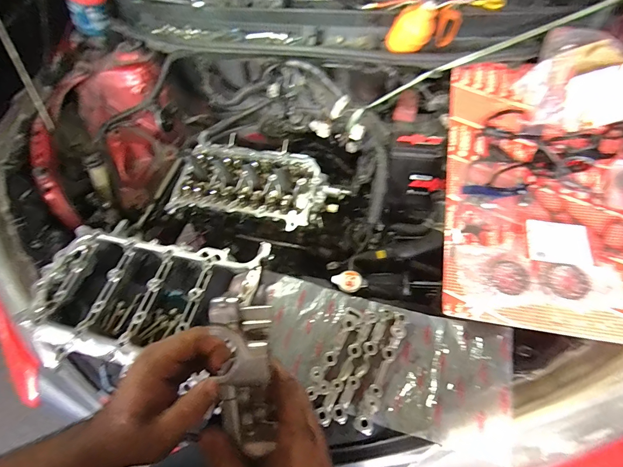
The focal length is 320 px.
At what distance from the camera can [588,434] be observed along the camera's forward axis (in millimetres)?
461

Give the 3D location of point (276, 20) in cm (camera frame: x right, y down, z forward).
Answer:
(-8.1, -49.9, 74.2)

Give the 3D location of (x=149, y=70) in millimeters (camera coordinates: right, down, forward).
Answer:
(-493, -497, 967)

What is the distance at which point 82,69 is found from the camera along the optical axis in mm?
992

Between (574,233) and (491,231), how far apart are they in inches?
4.53

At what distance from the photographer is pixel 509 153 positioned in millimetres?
592

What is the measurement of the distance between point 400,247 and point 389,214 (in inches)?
3.33

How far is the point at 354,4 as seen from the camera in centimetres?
74.2

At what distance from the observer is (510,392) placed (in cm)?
45.4

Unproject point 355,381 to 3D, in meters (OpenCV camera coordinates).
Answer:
(0.068, 0.228, 0.502)

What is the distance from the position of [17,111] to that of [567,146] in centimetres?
126.5

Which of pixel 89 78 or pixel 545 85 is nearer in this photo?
pixel 545 85

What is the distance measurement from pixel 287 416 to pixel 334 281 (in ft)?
1.17

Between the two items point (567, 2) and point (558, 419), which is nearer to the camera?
point (558, 419)

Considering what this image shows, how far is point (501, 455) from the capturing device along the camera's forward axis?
0.46 meters

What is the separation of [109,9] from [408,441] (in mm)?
1218

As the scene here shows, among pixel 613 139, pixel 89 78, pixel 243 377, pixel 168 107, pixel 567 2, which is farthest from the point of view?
pixel 168 107

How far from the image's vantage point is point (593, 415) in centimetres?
45.1

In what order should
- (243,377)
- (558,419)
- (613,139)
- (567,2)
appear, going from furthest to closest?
(567,2) → (613,139) → (558,419) → (243,377)

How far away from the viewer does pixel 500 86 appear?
2.117 feet

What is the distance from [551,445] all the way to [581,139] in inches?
19.72

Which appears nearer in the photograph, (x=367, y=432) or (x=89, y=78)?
(x=367, y=432)

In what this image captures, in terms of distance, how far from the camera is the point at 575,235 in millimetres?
505
